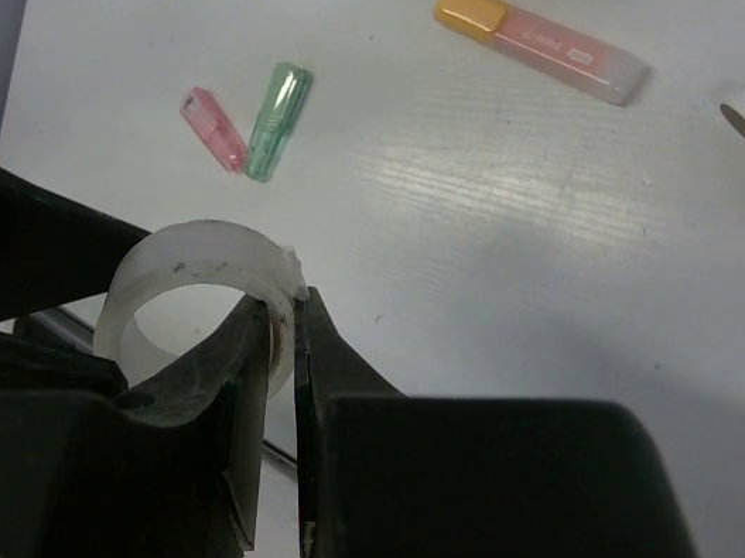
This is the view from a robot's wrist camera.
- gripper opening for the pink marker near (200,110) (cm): 3
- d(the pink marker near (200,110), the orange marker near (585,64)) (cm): 27
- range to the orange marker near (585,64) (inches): 11
